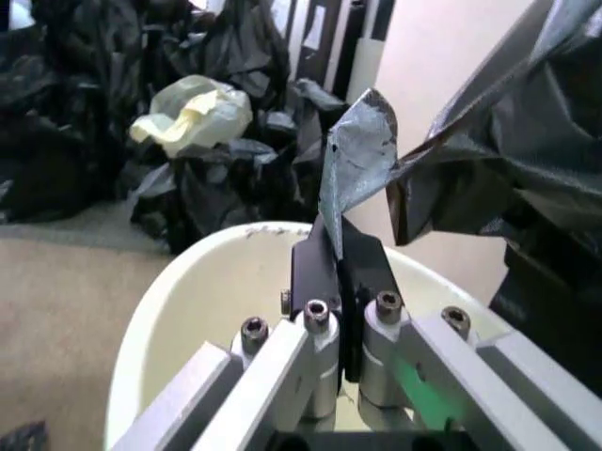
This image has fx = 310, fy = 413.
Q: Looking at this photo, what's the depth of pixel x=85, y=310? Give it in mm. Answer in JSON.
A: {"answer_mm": 484}
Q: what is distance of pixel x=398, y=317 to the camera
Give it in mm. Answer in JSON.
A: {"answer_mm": 89}
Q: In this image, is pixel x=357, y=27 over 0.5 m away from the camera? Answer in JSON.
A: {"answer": true}
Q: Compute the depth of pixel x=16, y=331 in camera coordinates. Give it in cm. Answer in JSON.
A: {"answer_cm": 43.1}
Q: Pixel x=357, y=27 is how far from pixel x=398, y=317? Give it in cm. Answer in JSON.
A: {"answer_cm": 119.8}
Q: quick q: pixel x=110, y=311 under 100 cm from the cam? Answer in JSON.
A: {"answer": true}
